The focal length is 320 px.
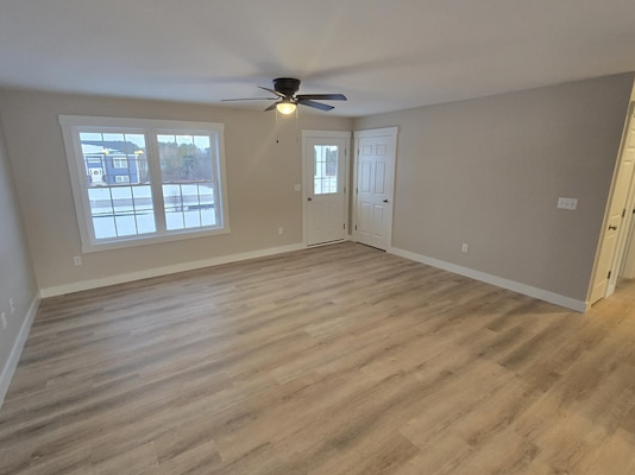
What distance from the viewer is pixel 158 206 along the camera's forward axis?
4.39m

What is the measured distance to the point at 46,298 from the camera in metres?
3.72

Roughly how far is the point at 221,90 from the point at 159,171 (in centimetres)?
154

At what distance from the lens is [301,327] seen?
3.22m

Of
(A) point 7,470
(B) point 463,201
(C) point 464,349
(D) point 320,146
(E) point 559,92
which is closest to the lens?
(A) point 7,470

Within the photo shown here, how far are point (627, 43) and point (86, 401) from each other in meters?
4.56

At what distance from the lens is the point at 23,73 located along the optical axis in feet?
8.74

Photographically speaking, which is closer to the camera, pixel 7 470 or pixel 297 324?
pixel 7 470

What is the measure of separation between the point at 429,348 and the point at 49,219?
177 inches

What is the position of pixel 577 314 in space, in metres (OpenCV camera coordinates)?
(2.78, 0.83, 3.63)

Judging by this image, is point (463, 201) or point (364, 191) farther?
point (364, 191)

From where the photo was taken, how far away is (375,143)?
5.72 metres

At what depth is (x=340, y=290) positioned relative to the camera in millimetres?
4143

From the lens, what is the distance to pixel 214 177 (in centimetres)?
482

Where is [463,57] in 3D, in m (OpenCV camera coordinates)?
(1.14, -1.43, 2.62)

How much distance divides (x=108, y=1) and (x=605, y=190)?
4.39 m

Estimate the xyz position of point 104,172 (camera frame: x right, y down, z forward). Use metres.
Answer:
(-2.79, -0.84, 3.96)

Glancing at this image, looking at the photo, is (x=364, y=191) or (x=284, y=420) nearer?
(x=284, y=420)

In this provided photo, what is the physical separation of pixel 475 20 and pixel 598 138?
237 cm

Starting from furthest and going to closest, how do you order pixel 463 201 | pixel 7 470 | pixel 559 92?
pixel 463 201, pixel 559 92, pixel 7 470

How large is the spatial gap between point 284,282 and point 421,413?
2.56m

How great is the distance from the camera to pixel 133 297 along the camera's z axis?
12.5ft

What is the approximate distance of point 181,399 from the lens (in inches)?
87.1
